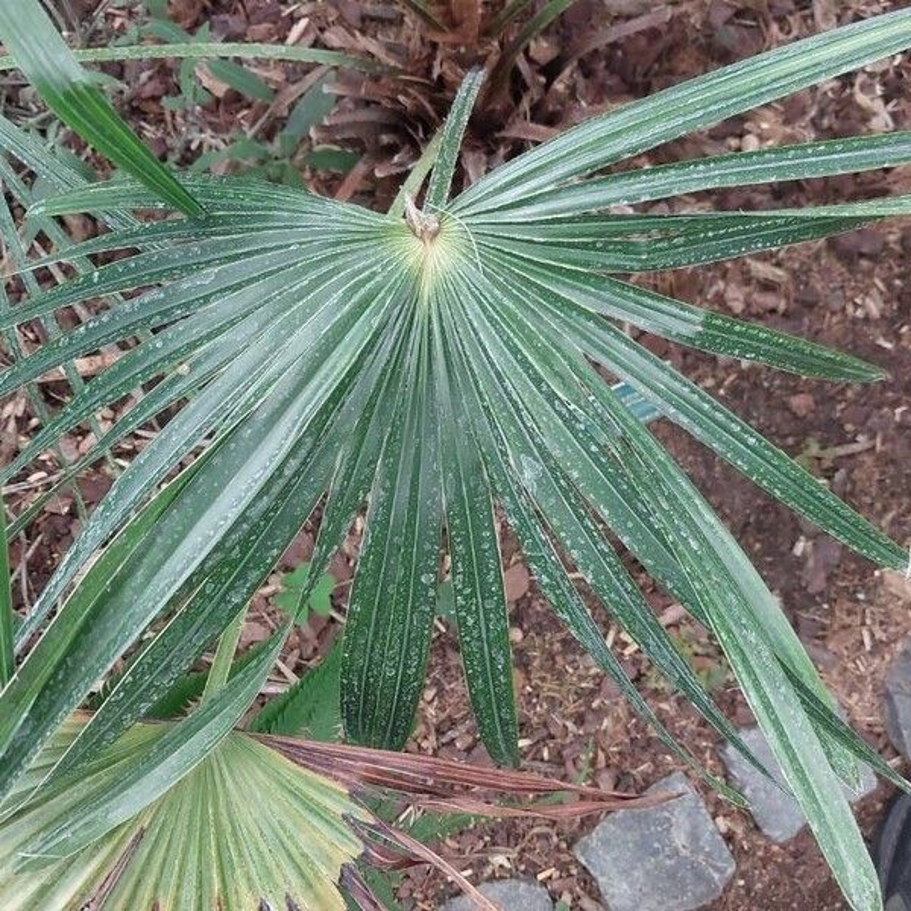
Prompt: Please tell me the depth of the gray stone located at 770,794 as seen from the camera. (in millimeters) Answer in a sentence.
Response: The gray stone located at 770,794 is at a depth of 1166 millimeters.

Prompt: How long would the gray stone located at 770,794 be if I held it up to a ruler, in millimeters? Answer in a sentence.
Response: The actual length of the gray stone located at 770,794 is close to 116 millimeters.

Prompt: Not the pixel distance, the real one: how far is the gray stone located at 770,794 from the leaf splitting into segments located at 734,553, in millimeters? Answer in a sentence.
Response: The gray stone located at 770,794 and the leaf splitting into segments located at 734,553 sit about 533 millimeters from each other.

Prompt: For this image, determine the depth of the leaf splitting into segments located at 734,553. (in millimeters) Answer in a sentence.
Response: The leaf splitting into segments located at 734,553 has a depth from the camera of 705 millimeters.

